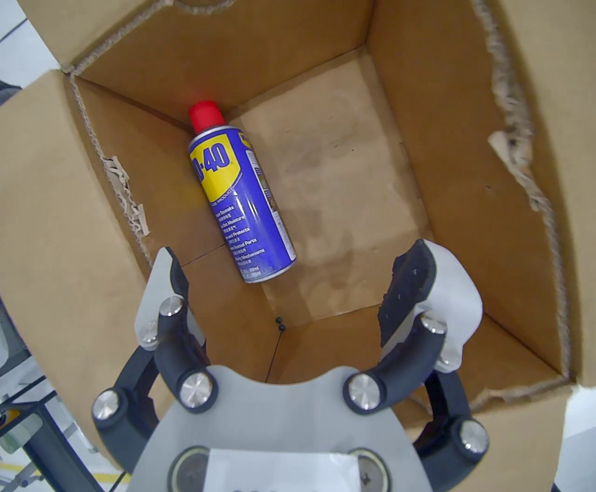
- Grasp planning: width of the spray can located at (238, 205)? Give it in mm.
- Probably around 63 millimeters.
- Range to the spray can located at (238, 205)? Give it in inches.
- The spray can located at (238, 205) sits about 8.7 inches away.
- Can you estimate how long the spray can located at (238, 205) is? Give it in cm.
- That's around 19.7 centimeters.
